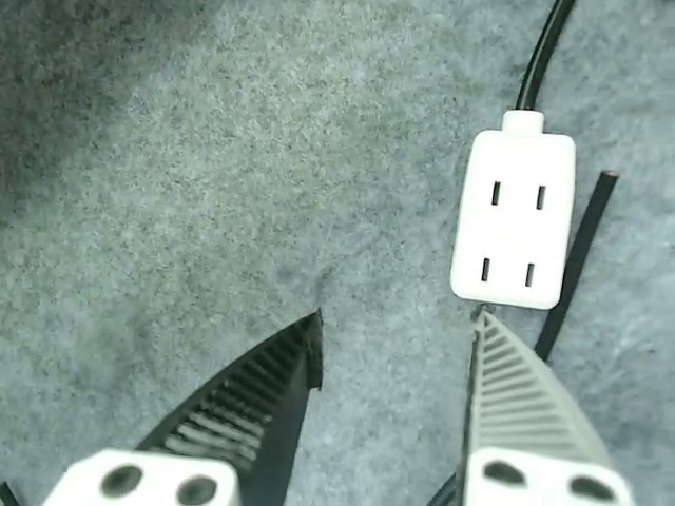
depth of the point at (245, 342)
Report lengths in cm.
18.2 cm.
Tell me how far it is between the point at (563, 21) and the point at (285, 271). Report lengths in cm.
11.9 cm.
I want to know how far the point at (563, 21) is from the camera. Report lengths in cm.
14.1 cm.
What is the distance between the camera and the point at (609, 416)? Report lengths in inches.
6.0 in.
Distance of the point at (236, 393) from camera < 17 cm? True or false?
True.
